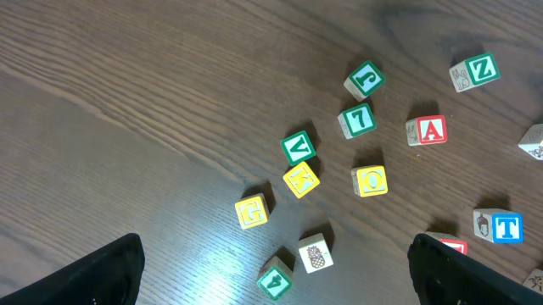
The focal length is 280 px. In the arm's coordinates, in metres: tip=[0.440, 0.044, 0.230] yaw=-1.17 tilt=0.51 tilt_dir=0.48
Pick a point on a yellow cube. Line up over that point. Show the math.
Yellow cube: at (302, 181)
Going straight down, the gripper lands at: (280, 190)
Offset right in the picture ≈ 0.024 m
Offset up in the picture ≈ 0.013 m
Picture right, in the arm's axes = (cos(yaw), sin(yaw)) = (cos(-1.17), sin(-1.17)) = (0.390, -0.921)
Picture up, in the arm's axes = (-sin(yaw), cos(yaw)) = (0.921, 0.390)
Move = offset right * picture right + offset up * picture up = 0.024 * (0.390, -0.921) + 0.013 * (0.921, 0.390) = (0.021, -0.017) m
Target = tip + move = (0.440, 0.044) + (0.021, -0.017) = (0.461, 0.027) m
Length of the move = sqrt(0.021^2 + (-0.017)^2) = 0.027 m
Lined up already (within 0.02 m)? 0.027 >= 0.02, so no
